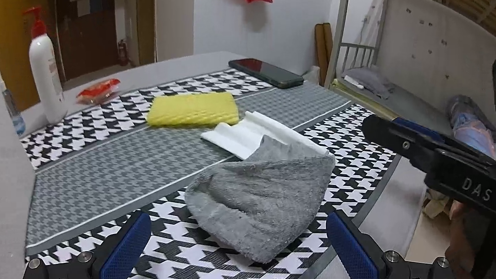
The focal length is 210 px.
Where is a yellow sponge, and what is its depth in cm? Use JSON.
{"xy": [214, 108], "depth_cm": 26.1}
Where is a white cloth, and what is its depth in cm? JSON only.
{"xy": [241, 139], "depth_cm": 22.2}
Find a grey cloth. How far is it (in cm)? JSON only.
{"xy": [256, 204], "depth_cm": 13.6}
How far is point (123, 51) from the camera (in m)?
2.85
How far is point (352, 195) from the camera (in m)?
0.18
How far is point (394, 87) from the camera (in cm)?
146.0
